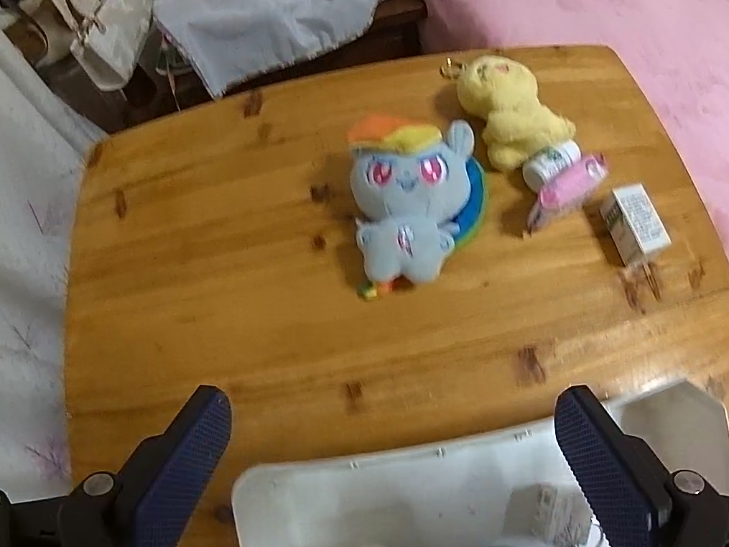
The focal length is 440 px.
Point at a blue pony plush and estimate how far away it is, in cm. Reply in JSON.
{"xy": [413, 204], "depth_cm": 31.3}
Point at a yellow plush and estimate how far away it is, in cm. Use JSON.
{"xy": [513, 114], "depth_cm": 33.7}
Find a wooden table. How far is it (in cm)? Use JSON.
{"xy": [244, 251], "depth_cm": 37.1}
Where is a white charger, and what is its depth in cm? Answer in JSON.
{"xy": [635, 226], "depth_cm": 32.0}
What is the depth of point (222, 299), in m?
0.36
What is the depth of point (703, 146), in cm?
52.8
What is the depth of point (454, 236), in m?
0.34
